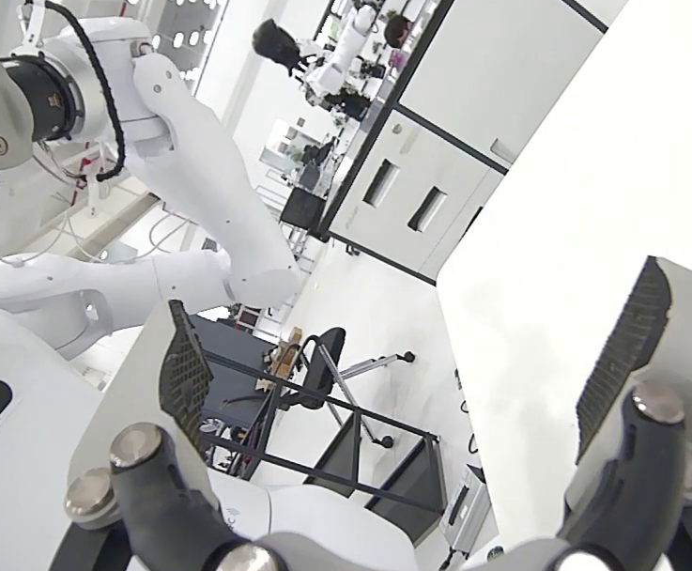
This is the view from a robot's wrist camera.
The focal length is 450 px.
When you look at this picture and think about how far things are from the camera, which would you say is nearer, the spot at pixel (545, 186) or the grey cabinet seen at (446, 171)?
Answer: The spot at pixel (545, 186)
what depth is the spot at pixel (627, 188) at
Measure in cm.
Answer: 46.0 centimetres
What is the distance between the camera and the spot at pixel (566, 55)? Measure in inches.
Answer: 33.9 inches
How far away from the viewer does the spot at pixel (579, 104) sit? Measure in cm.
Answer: 62.0 centimetres
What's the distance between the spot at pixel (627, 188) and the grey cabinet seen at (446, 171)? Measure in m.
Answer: 0.609 metres
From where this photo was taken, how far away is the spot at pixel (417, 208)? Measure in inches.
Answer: 43.7 inches
